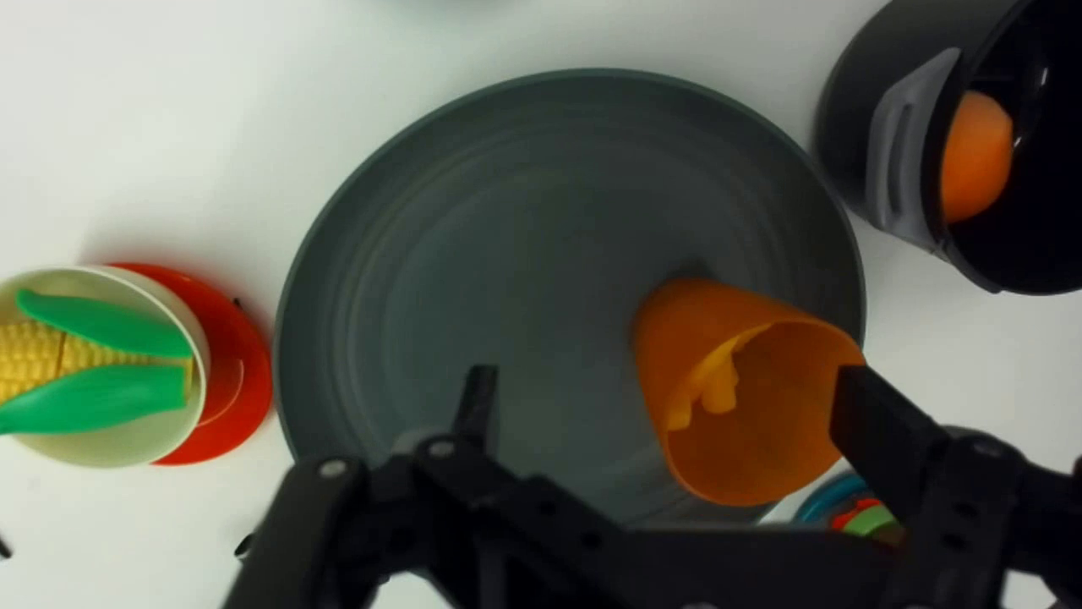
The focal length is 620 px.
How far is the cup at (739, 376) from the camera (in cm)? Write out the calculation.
Real span ≈ 7.8 cm
Endpoints: (707, 500), (761, 295)
Span in the image = √((761 - 707)² + (500 - 295)²) = 212 px
Distance = focal length · real span / span in the image = 620 · 7.8 / 212 = 22.8 cm
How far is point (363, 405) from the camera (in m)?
0.292
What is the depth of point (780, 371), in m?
0.257
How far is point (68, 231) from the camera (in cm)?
24.6
